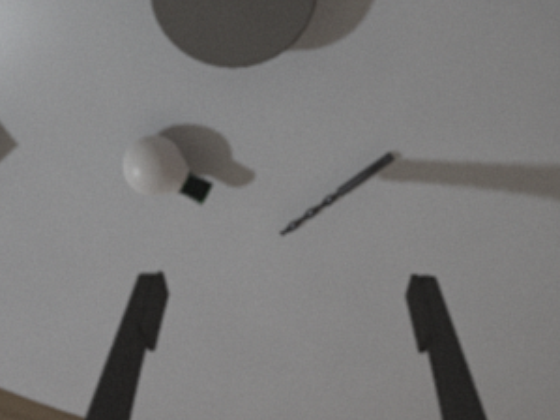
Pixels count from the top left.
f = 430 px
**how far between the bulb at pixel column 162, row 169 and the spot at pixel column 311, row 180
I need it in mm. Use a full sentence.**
From the bulb at pixel column 162, row 169 to the spot at pixel column 311, row 180 it is 68 mm.

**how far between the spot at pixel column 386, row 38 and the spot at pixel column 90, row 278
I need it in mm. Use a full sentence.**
From the spot at pixel column 386, row 38 to the spot at pixel column 90, row 278 it is 211 mm.

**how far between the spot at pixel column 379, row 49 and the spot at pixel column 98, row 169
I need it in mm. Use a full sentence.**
From the spot at pixel column 379, row 49 to the spot at pixel column 98, row 169 it is 141 mm.

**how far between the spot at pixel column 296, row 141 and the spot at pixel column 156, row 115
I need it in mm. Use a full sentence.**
From the spot at pixel column 296, row 141 to the spot at pixel column 156, row 115 it is 63 mm.

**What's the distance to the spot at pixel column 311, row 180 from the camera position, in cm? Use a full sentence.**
From the viewpoint of this photo, the spot at pixel column 311, row 180 is 19.9 cm away.

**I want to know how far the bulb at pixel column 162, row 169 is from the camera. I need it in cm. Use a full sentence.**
The z-distance from the camera to the bulb at pixel column 162, row 169 is 17.2 cm.

